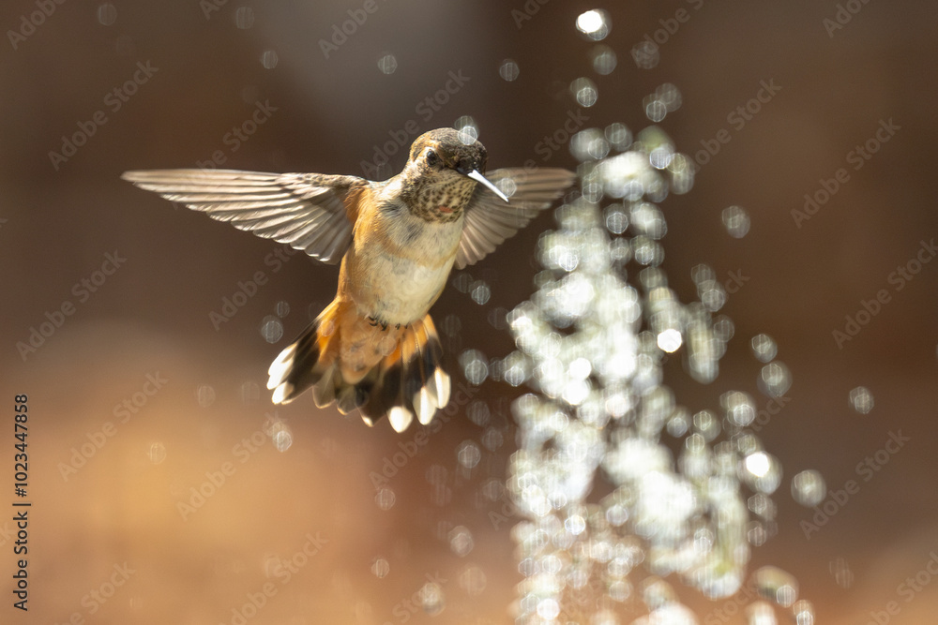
<question>From this vantage point, how far off is the hovering hummingbird at (x=373, y=260) in cm?</question>
<answer>19.2</answer>
